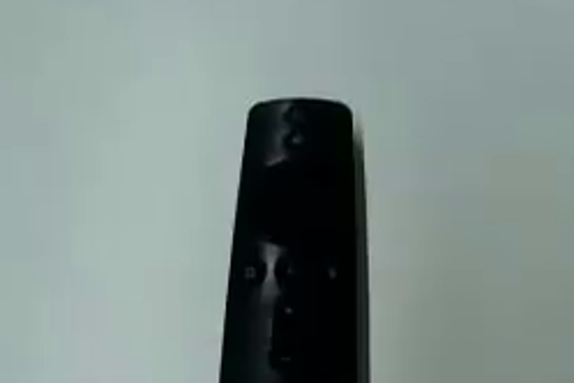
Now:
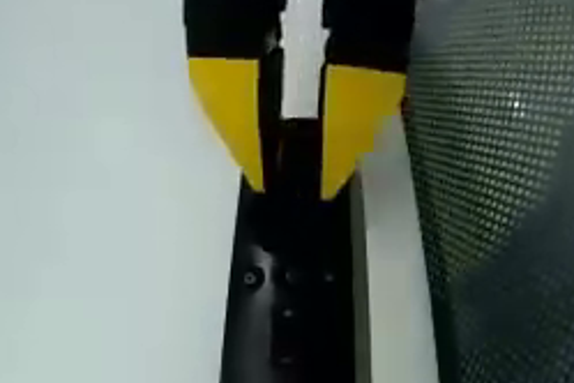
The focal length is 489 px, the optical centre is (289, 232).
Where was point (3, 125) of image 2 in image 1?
[443, 113]
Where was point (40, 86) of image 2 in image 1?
[457, 68]
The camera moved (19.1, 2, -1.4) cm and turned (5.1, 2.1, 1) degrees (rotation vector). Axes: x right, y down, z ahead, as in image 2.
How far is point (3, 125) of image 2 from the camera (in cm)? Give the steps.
Match in image 1: (443, 113)
Lens distortion: too large to triangulate
Depth by eye ≈ 20.2 cm
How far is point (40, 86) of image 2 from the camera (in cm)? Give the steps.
Match in image 1: (457, 68)
Lens distortion: too large to triangulate
Depth by eye ≈ 21.7 cm
